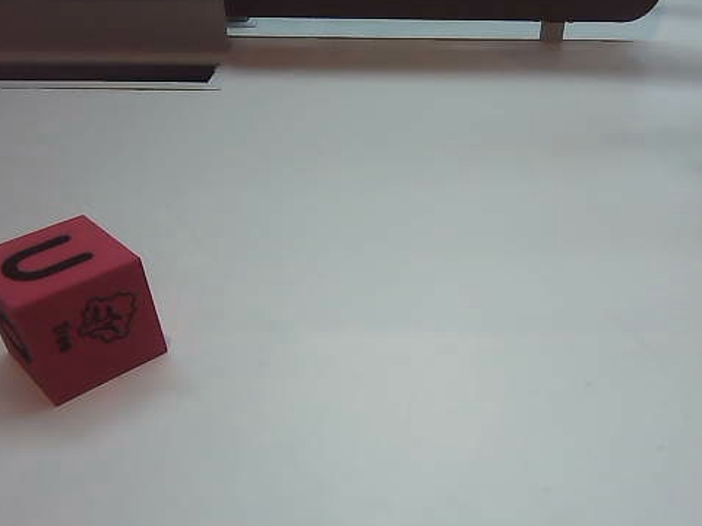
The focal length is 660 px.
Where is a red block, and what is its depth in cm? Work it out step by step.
Location: (65, 291)
Opposite edges: (38, 231), (109, 379)
Apparent size = √((109 - 38)² + (379 - 231)²) = 164 px
Physical size ≈ 6.8 cm
Depth = focal length · physical size / apparent size = 660 · 6.8 / 164 = 27.4 cm
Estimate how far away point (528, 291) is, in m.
0.343
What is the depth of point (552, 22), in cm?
67.1
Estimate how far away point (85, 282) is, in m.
0.256
